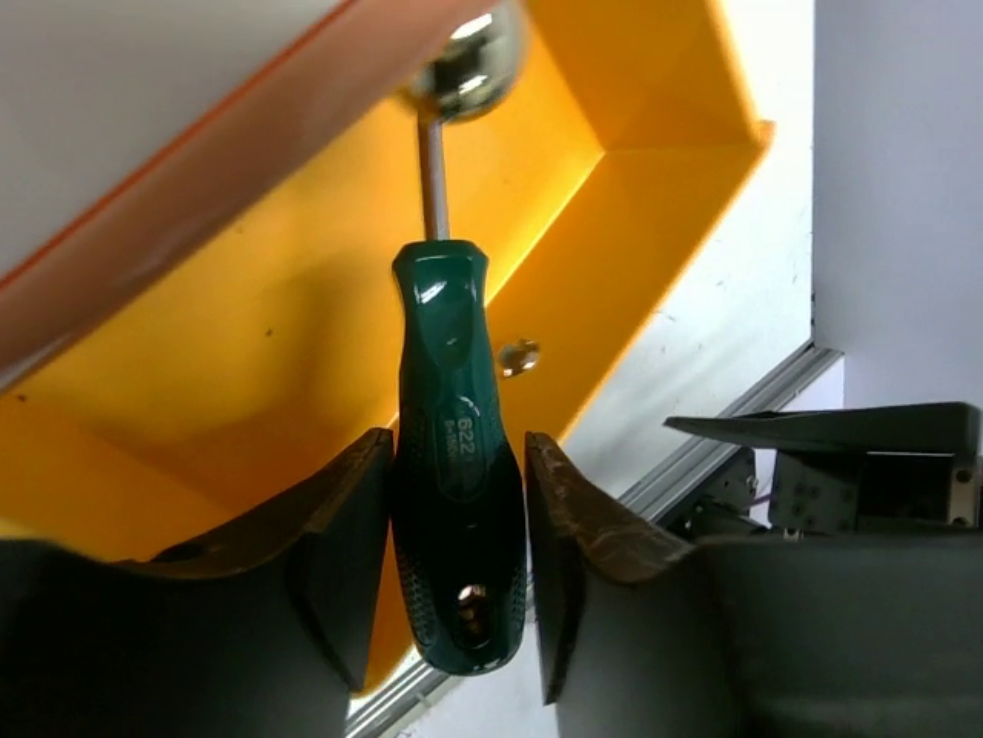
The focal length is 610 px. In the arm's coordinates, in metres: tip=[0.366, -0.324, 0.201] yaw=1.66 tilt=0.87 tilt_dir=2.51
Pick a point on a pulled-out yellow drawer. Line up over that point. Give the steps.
Pulled-out yellow drawer: at (263, 354)
Where the gripper would land: (458, 442)
Gap right in the picture ≈ -0.019 m
Gap up in the picture ≈ 0.010 m
Picture right, in the arm's axes = (cos(yaw), sin(yaw)) = (cos(1.66), sin(1.66)) = (-0.089, 0.996)
Picture up, in the arm's axes = (-sin(yaw), cos(yaw)) = (-0.996, -0.089)
Move = gap right · picture right + gap up · picture up = -0.019 · (-0.089, 0.996) + 0.010 · (-0.996, -0.089) = (-0.008, -0.020) m
New position = tip + move = (0.366, -0.324) + (-0.008, -0.020) = (0.358, -0.344) m
Distance to move = √((-0.008)² + (-0.020)²) = 0.022 m
Lined up before moving (within 0.02 m)? 0.022 ≥ 0.02, so no
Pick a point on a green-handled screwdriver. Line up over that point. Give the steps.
Green-handled screwdriver: at (447, 340)
Where the gripper would land: (458, 442)
Gap right in the picture ≈ -0.009 m
Gap up in the picture ≈ 0.029 m
Picture right, in the arm's axes = (cos(yaw), sin(yaw)) = (cos(1.66), sin(1.66)) = (-0.089, 0.996)
Picture up, in the arm's axes = (-sin(yaw), cos(yaw)) = (-0.996, -0.089)
Move = gap right · picture right + gap up · picture up = -0.009 · (-0.089, 0.996) + 0.029 · (-0.996, -0.089) = (-0.028, -0.012) m
New position = tip + move = (0.366, -0.324) + (-0.028, -0.012) = (0.338, -0.336) m
Distance to move = √((-0.028)² + (-0.012)²) = 0.030 m
Lined up before moving (within 0.02 m)? 0.030 ≥ 0.02, so no
